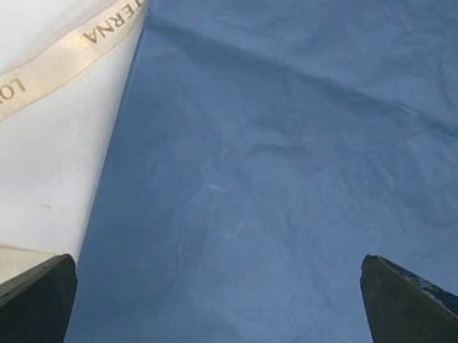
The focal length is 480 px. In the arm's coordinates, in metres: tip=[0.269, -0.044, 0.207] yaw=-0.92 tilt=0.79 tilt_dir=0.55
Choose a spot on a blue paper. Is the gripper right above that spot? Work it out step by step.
Blue paper: at (383, 79)
Where the gripper would land: (188, 205)
Error right in the picture ~ 0.136 m
Error up in the picture ~ 0.086 m
Picture right, in the arm's axes = (cos(yaw), sin(yaw)) = (cos(-0.92), sin(-0.92)) = (0.606, -0.796)
Picture up, in the arm's axes = (-sin(yaw), cos(yaw)) = (0.796, 0.606)
Move = error right * picture right + error up * picture up = 0.136 * (0.606, -0.796) + 0.086 * (0.796, 0.606) = (0.151, -0.056) m
Goal = tip + move = (0.269, -0.044) + (0.151, -0.056) = (0.420, -0.100) m
Distance to move = sqrt(0.151**2 + (-0.056)**2) = 0.161 m
Lined up (within 0.02 m)? 0.161 >= 0.02, so no
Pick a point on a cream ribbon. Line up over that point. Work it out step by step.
Cream ribbon: at (68, 57)
Where the gripper would land: (188, 205)
Error right in the picture ~ -0.078 m
Error up in the picture ~ 0.100 m
Picture right, in the arm's axes = (cos(yaw), sin(yaw)) = (cos(-0.92), sin(-0.92)) = (0.606, -0.796)
Picture up, in the arm's axes = (-sin(yaw), cos(yaw)) = (0.796, 0.606)
Move = error right * picture right + error up * picture up = -0.078 * (0.606, -0.796) + 0.100 * (0.796, 0.606) = (0.032, 0.123) m
Goal = tip + move = (0.269, -0.044) + (0.032, 0.123) = (0.301, 0.079) m
Distance to move = sqrt(0.032**2 + 0.123**2) = 0.127 m
Lined up before moving (within 0.02 m)? 0.127 >= 0.02, so no
